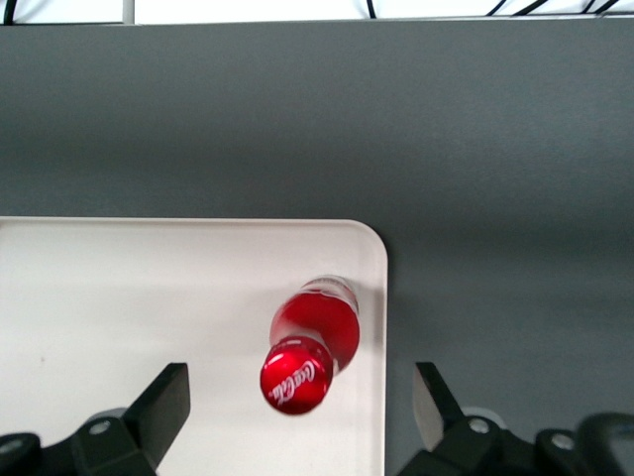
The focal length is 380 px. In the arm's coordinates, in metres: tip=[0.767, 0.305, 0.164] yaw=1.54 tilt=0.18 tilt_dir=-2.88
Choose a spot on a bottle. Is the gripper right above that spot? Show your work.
Bottle: at (313, 337)
Where the gripper would land: (297, 369)
Offset right in the picture ≈ 0.006 m
Offset up in the picture ≈ 0.011 m
Picture right, in the arm's axes = (cos(yaw), sin(yaw)) = (cos(1.54), sin(1.54)) = (0.031, 1.000)
Picture up, in the arm's axes = (-sin(yaw), cos(yaw)) = (-1.000, 0.031)
Move = offset right × picture right + offset up × picture up = 0.006 × (0.031, 1.000) + 0.011 × (-1.000, 0.031) = (-0.011, 0.006) m
Target = tip + move = (0.767, 0.305) + (-0.011, 0.006) = (0.756, 0.311) m
Length of the move = √((-0.011)² + 0.006²) = 0.013 m
Lined up (within 0.02 m)? 0.013 < 0.02, so yes
